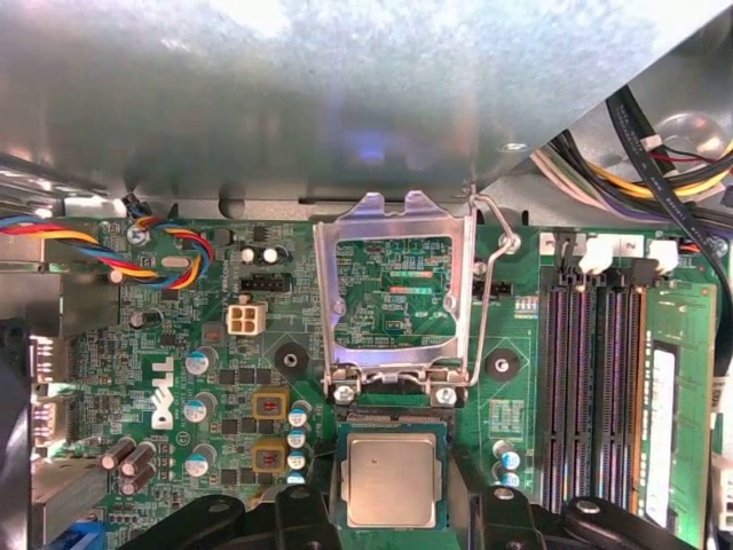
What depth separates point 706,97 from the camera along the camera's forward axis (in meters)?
0.168

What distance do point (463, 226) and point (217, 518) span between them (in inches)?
3.89

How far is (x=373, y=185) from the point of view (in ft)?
0.451

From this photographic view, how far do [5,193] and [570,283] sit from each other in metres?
0.188

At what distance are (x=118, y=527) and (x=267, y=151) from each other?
0.151 m

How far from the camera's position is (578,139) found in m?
0.168

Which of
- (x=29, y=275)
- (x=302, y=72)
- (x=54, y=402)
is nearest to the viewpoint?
(x=302, y=72)

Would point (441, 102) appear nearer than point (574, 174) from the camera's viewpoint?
Yes

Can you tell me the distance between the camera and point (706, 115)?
6.66 inches

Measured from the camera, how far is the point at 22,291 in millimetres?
132

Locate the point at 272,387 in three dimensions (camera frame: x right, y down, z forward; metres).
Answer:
(-0.034, 0.038, 0.161)

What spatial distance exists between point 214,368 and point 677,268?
0.557 ft

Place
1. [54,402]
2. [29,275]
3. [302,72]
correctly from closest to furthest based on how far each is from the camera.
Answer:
[302,72] < [29,275] < [54,402]

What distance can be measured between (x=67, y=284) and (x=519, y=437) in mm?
158

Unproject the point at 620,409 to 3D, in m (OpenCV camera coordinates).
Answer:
(0.088, 0.045, 0.155)

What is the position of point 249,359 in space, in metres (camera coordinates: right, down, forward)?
(-0.042, 0.028, 0.163)

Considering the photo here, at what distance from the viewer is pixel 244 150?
10.0cm

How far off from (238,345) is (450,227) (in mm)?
85

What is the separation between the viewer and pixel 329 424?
16.1cm

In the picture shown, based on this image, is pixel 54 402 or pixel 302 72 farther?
pixel 54 402

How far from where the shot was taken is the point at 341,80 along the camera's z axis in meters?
0.062

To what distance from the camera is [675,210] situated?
0.145m

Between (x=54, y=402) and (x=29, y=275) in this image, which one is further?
(x=54, y=402)
